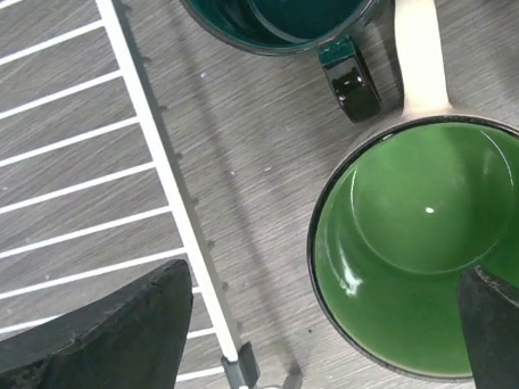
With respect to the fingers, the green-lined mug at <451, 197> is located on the right.
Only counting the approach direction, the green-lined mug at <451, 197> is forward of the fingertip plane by 102 mm.
